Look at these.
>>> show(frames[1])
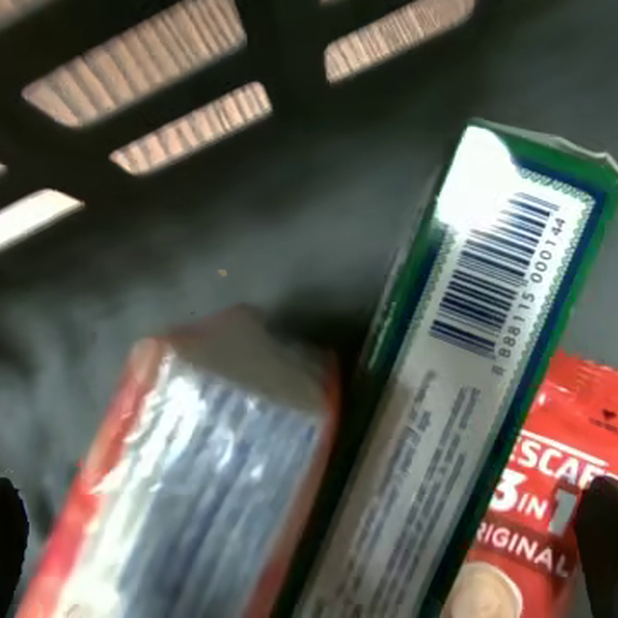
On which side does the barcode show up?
Right.

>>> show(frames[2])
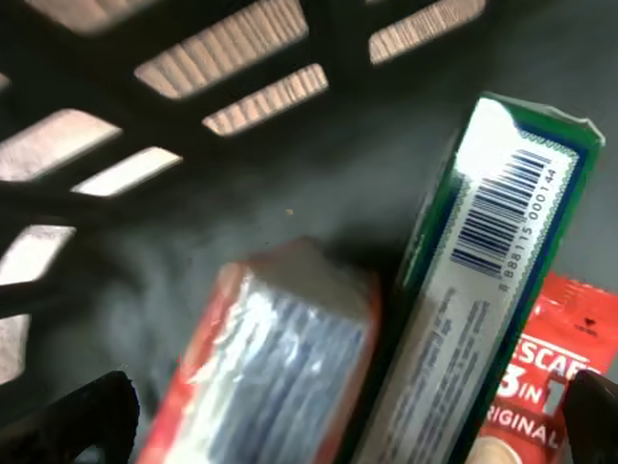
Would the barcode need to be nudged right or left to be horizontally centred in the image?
Left.

